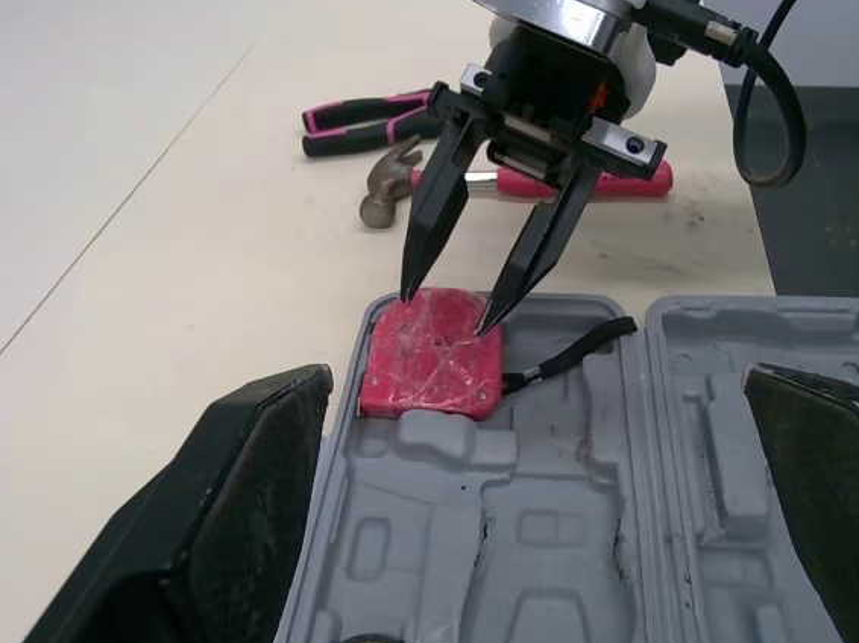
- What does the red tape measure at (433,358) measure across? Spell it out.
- fifty-eight millimetres
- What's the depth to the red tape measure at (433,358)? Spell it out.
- two hundred fifty-four millimetres
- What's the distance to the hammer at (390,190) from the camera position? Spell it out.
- three hundred fifty millimetres
